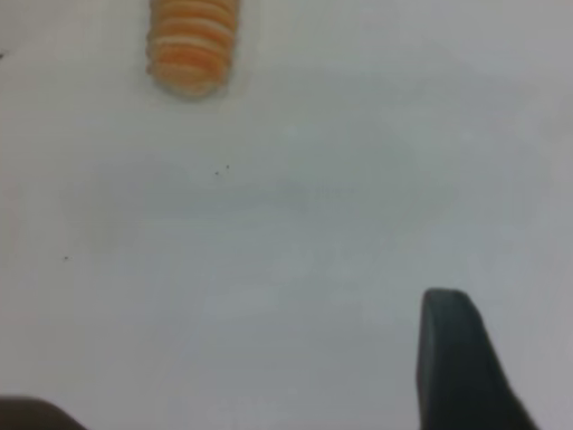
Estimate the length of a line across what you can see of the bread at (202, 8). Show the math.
Actual size ≈ 6.2 cm
Edge pixels: (150, 4), (236, 12)
Apparent size = √((236 - 150)² + (12 - 4)²) = 86 px
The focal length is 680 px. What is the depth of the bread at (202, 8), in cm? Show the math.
Distance from the camera = focal length · actual size / apparent size = 680 · 6.2 / 86 = 49.0 cm
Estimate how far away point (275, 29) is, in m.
0.52
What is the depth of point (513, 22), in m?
0.52
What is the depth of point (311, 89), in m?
0.49
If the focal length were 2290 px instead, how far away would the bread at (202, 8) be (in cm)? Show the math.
Distance from the camera = focal length · actual size / apparent size = 2290 · 6.2 / 86 = 165.1 cm
